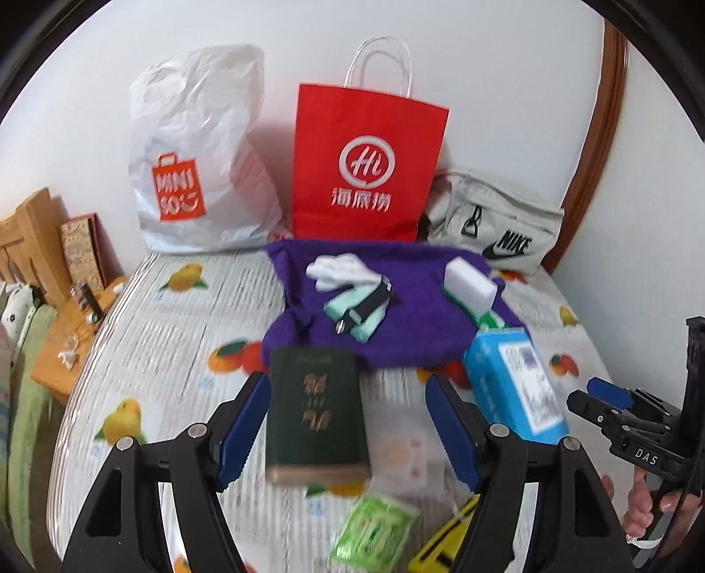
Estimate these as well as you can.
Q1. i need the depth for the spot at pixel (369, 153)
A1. 361mm or so.

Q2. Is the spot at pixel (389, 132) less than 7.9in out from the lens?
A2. no

